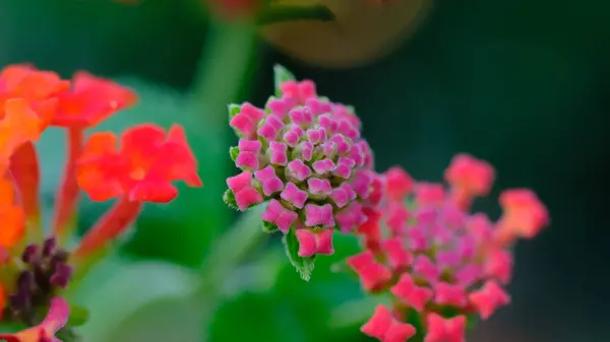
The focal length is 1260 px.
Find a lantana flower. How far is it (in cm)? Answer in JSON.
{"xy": [302, 164], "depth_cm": 10.3}
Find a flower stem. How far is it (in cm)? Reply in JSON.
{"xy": [68, 188], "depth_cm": 11.6}
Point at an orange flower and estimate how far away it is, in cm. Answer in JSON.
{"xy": [137, 164], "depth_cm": 10.8}
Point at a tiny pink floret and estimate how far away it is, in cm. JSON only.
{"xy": [279, 216], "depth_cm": 10.3}
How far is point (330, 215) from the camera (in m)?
0.103
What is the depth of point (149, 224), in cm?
15.5
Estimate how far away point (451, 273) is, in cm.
12.2
